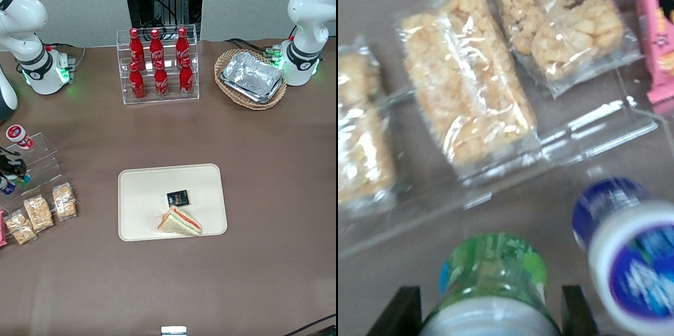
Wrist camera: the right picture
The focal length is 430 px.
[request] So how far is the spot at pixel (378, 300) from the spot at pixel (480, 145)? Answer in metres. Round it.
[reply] Roughly 0.17 metres.
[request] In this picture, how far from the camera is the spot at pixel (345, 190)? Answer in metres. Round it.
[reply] Roughly 0.29 metres.
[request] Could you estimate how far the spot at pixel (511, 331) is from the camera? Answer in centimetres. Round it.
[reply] Roughly 12 centimetres.
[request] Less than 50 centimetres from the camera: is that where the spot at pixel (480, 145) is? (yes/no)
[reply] Yes.
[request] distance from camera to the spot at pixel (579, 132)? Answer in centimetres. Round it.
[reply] Roughly 33 centimetres.
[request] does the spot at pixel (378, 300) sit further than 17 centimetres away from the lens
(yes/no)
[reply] Yes.
